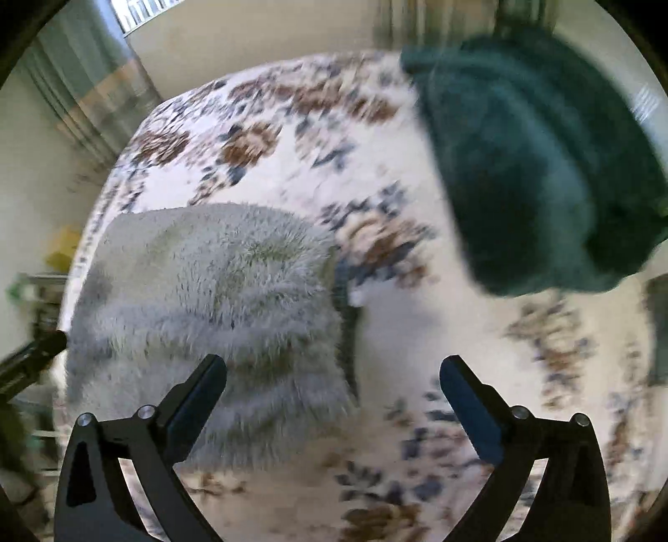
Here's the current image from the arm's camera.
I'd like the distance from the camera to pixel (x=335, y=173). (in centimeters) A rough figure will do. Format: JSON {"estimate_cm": 32}
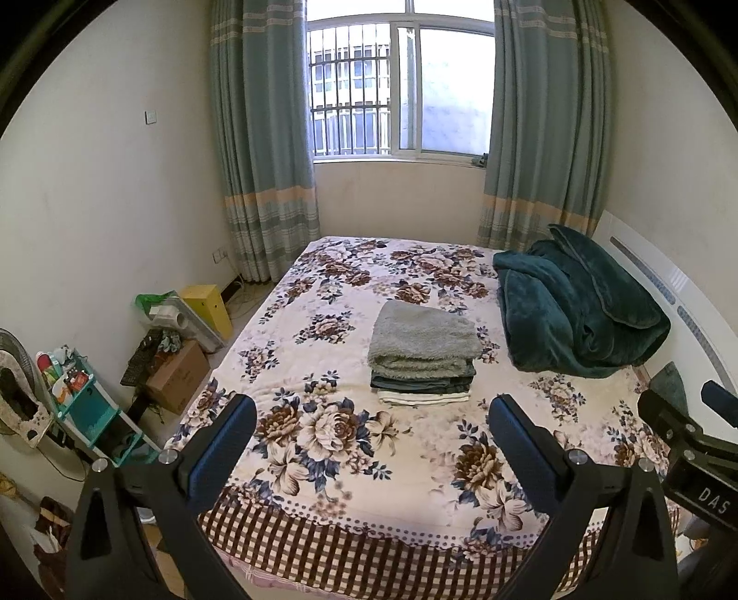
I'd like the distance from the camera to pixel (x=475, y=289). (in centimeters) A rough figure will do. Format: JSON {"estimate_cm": 130}
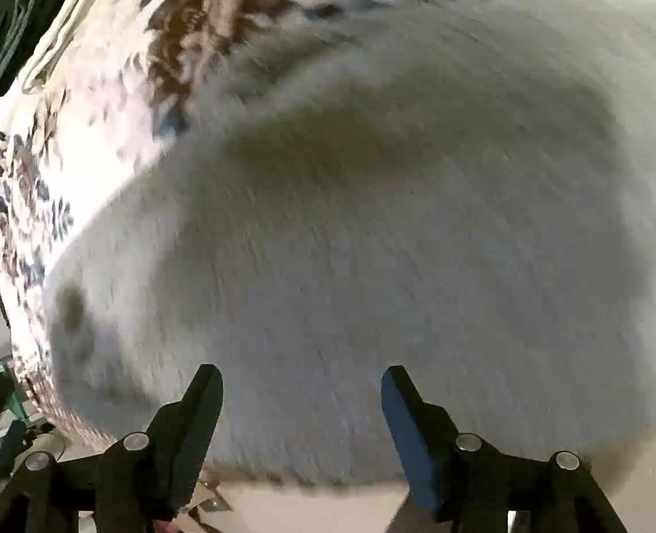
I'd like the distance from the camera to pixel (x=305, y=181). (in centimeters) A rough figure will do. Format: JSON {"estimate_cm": 20}
